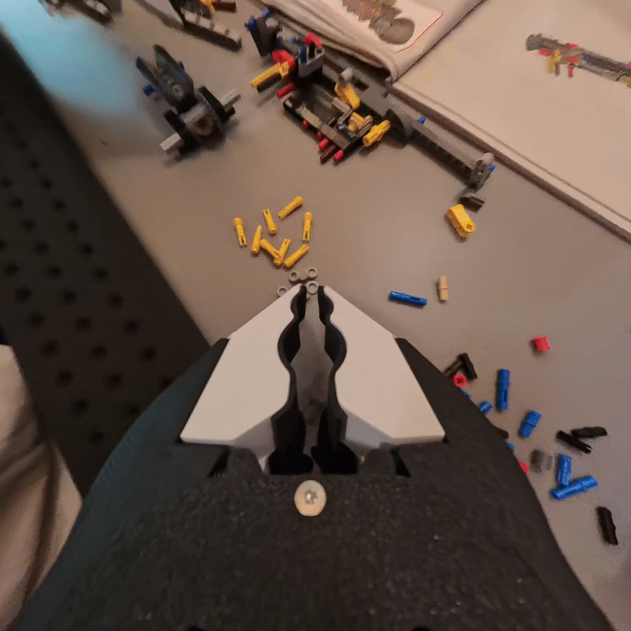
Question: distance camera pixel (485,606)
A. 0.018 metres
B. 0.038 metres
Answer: B

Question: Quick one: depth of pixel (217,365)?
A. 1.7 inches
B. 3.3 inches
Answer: B

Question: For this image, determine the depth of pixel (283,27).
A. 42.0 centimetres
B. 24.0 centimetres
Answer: B

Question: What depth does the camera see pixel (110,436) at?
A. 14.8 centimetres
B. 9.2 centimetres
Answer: A

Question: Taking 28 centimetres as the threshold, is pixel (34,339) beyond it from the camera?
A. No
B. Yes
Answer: A

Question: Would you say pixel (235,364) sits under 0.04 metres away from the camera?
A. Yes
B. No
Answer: B

